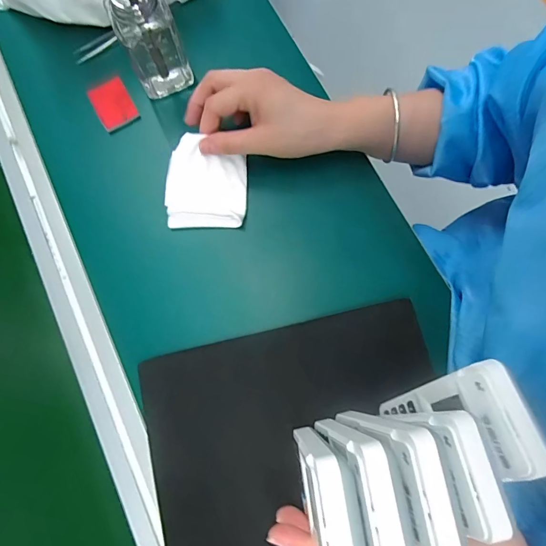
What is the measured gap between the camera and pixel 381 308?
1.111ft

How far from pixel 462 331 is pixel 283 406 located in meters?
0.17

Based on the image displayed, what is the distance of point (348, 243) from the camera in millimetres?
382

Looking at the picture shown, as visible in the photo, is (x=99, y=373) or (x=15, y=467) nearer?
(x=99, y=373)

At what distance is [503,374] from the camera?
0.694ft

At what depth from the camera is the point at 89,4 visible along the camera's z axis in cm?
37.3

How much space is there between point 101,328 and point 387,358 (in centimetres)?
26.0

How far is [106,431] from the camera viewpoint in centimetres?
33.0

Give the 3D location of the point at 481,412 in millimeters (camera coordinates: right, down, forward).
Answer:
(119, 79, 214)

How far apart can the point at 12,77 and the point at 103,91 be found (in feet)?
0.32

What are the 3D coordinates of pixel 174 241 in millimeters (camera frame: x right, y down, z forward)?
(-97, -31, 372)

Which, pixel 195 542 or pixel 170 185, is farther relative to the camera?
pixel 170 185

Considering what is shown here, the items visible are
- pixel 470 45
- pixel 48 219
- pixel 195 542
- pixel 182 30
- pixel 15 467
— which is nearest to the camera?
pixel 195 542

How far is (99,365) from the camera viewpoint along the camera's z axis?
1.122 ft

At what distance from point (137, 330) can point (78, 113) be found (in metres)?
0.24

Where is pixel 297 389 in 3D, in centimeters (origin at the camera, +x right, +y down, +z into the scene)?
(2.1, 10.0, 32.3)

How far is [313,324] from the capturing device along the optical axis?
0.34 metres

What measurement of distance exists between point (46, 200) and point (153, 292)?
0.14 m

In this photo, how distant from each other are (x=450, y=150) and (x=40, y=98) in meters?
0.41

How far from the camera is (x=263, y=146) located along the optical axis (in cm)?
34.0

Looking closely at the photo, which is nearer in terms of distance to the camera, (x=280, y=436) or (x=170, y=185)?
(x=280, y=436)

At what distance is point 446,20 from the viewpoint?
5.422ft

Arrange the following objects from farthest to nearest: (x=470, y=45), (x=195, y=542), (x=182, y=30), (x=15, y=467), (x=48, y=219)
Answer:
(x=470, y=45) → (x=15, y=467) → (x=182, y=30) → (x=48, y=219) → (x=195, y=542)
